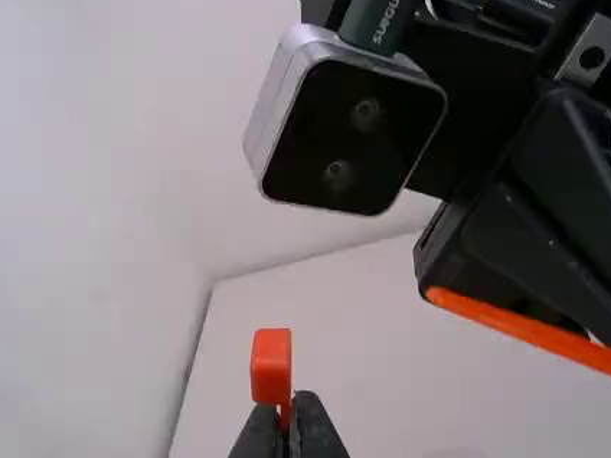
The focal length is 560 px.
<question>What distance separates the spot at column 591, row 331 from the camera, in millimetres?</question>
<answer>Roughly 114 millimetres.</answer>
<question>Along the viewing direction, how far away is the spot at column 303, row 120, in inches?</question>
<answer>Estimated at 5.4 inches.</answer>
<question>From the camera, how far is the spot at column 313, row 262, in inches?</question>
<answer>Its depth is about 39.3 inches.</answer>
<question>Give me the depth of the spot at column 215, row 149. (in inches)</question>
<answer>36.7 inches.</answer>
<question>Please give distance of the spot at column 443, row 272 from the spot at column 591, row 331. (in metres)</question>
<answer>Around 0.056 metres.</answer>
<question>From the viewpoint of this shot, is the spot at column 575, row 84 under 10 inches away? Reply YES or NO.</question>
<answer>YES</answer>
